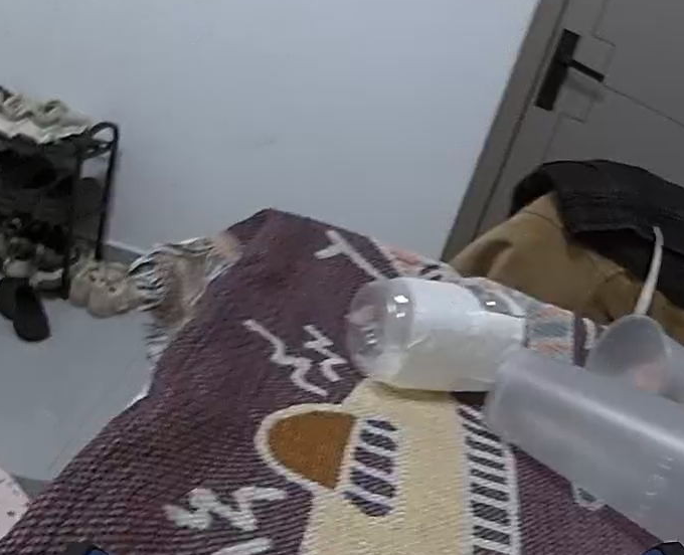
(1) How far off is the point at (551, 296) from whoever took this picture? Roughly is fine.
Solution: Close to 70 cm.
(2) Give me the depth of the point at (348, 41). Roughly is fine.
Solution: It's roughly 163 cm from the lens.
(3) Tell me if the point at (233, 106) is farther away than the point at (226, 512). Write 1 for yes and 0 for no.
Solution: 1
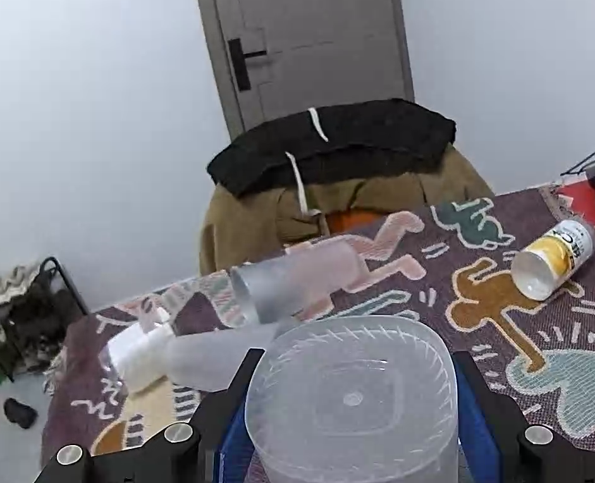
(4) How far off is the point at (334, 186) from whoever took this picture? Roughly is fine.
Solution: Close to 76 cm.
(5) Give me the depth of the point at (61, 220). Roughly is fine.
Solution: It's roughly 165 cm from the lens.
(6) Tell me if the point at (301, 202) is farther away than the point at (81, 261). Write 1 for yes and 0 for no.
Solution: 0
